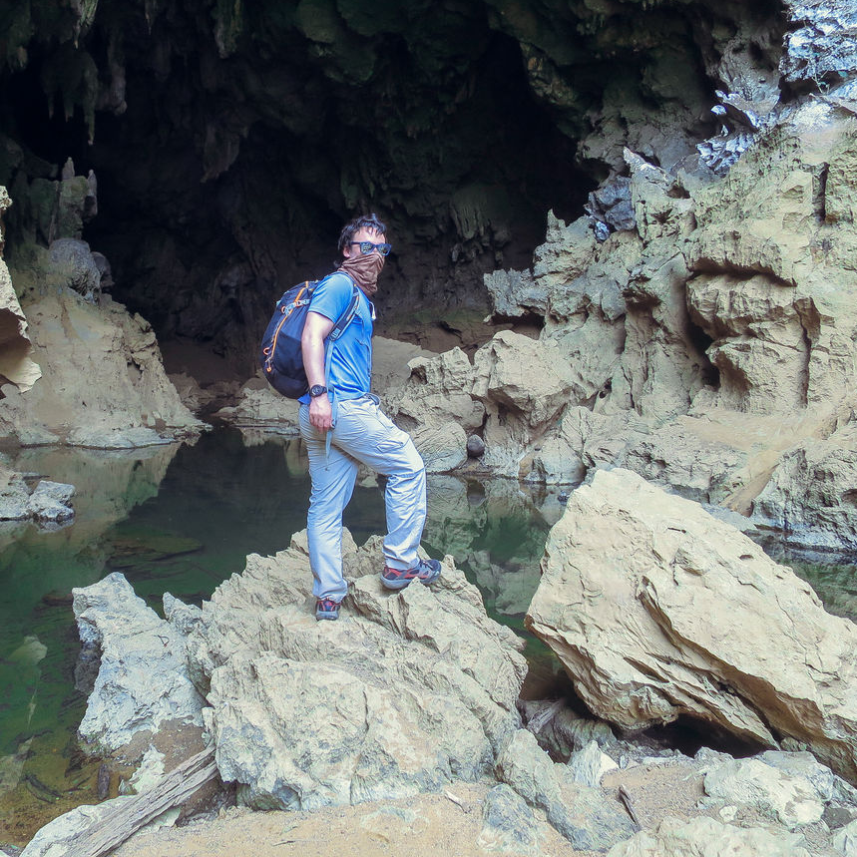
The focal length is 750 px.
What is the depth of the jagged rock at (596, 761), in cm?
231.8
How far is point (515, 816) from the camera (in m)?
1.90
